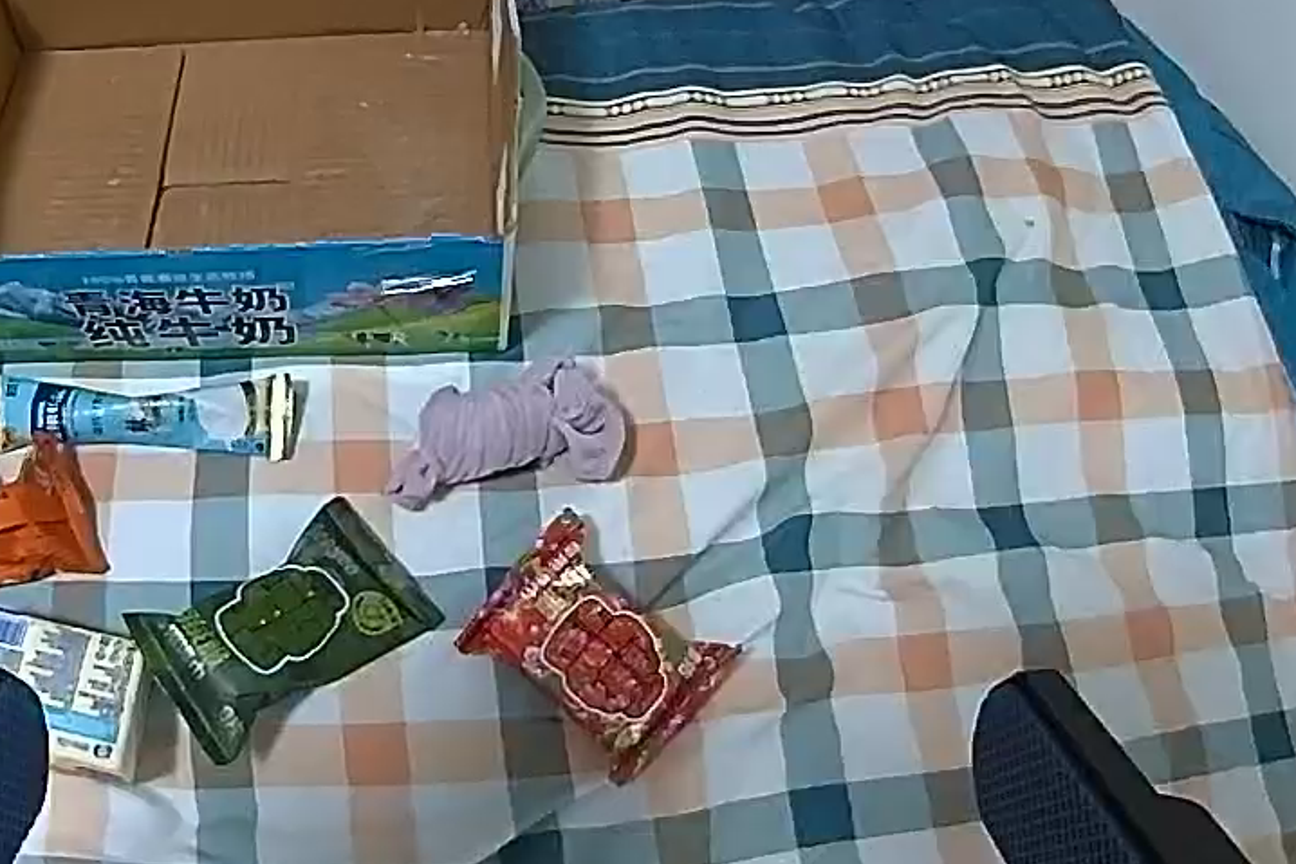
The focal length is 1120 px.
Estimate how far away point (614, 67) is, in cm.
73.9
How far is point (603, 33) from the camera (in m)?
0.757
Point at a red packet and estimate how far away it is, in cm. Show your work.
Position in the image: (592, 646)
Endpoints: (508, 572), (688, 722)
Span in pixels = √((688 − 508)² + (722 − 572)²) = 234 px
Physical span ≈ 11.7 cm
Distance from the camera = focal length × physical span ÷ span in pixels = 1120 × 11.7 ÷ 234 = 56.0 cm
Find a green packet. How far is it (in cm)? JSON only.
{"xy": [280, 625], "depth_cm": 54.2}
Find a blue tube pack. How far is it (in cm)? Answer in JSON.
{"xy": [139, 417], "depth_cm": 59.5}
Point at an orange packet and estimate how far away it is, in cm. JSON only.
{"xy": [11, 523], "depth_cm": 54.0}
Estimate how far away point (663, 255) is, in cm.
66.2
